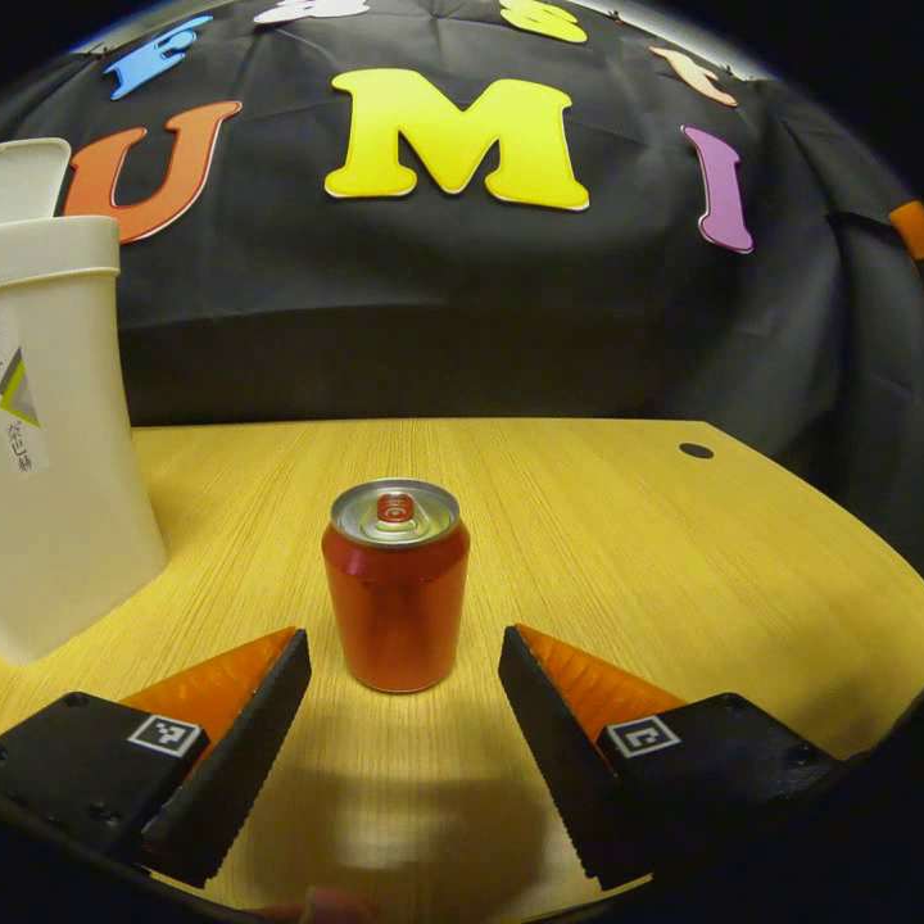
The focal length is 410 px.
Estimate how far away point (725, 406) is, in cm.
56.5
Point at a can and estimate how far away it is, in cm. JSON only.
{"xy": [398, 537], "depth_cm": 15.1}
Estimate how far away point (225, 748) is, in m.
0.065
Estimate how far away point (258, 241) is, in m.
0.414
